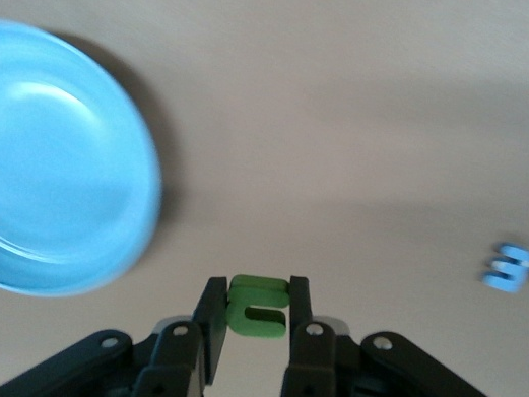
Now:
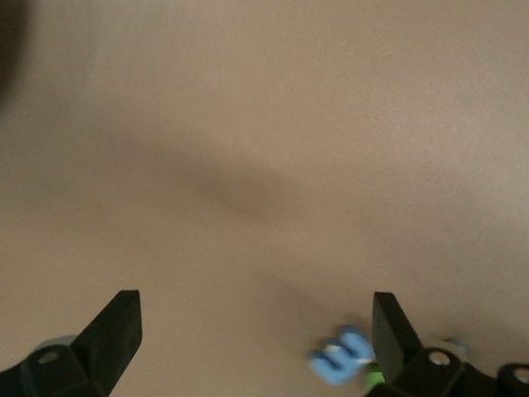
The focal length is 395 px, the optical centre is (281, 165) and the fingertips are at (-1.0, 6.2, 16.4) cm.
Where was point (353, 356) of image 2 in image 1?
[518, 263]
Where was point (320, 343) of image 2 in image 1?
[485, 263]
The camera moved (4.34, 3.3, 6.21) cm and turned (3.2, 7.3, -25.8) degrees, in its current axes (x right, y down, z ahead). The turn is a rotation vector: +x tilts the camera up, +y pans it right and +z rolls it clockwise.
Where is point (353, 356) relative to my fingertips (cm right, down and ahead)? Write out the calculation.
In image 1: (518, 263)
Lens distortion: small
Corrected for the turn = (518, 263) rotated by (-3.2, -7.3, 25.8) degrees = (393, 360)
Parallax in x = 393 − 353 = 40 px
Pixels from centre = 393 − 281 = 112 px
Depth = (focal length × move right − pixels from centre × move ahead) ÷ parallax = (395 × 4.34 − 112 × 6.21) ÷ 40 = (1714.3 − 695.52) ÷ 40 = 1018.78 ÷ 40 = 25.5 cm
Right of the camera ≈ 4.8 cm
Down from the camera ≈ 12.4 cm
From the fingertips = (right, down, depth) − fingertips = (4.8, 12.4, 25.5) − (-1.0, 6.2, 16.4) = (5.8, 6.2, 9.1) cm
Is that point where the fingertips would close? no
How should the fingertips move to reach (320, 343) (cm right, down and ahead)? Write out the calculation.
In image 1: (485, 263)
Lens distortion: small
Corrected for the turn = (485, 263) rotated by (-3.2, -7.3, 25.8) degrees = (365, 347)
Parallax in x = 365 − 320 = 45 px
Pixels from centre = 365 − 281 = 84 px
Depth = (focal length × move right − pixels from centre × move ahead) ÷ parallax = (395 × 4.34 − 84 × 6.21) ÷ 45 = (1714.3 − 521.64) ÷ 45 = 1192.66 ÷ 45 = 26.5 cm
Right of the camera = (x − centre x) × depth ÷ focal length = (320 − 281) × 26.5 ÷ 395 = 2.6 cm
Down from the camera = (y − centre y) × depth ÷ focal length = (343 − 165) × 26.5 ÷ 395 = 11.9 cm
From the fingertips = (right, down, depth) − fingertips = (2.6, 11.9, 26.5) − (-1.0, 6.2, 16.4) = (3.6, 5.7, 10.1) cm
Is that point where the fingertips would close? no
